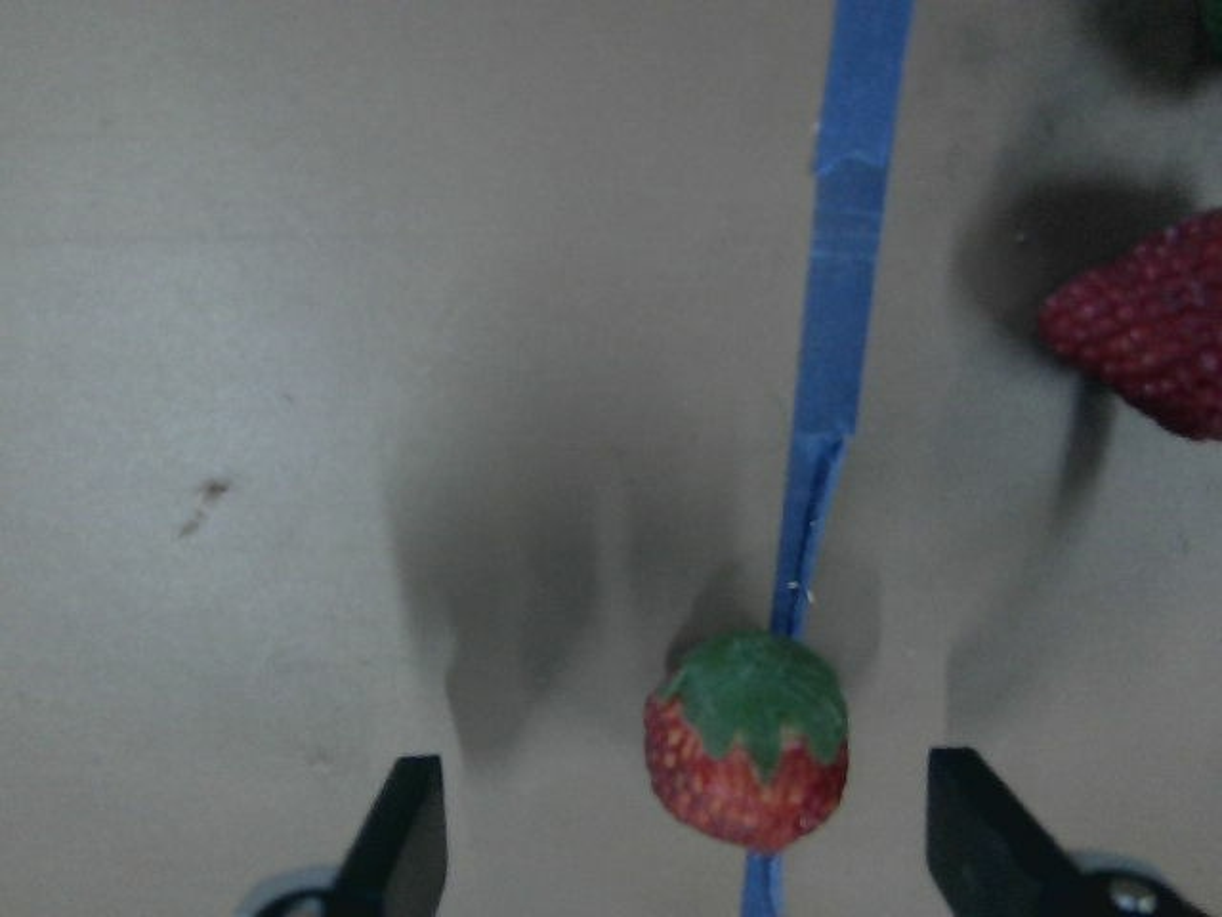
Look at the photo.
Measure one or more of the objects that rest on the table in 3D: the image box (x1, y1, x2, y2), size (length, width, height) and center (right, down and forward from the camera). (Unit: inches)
- red strawberry: [645, 632, 848, 854]; [1.1, 1.0, 1.1]; [0.8, 1.5, 5.4] in

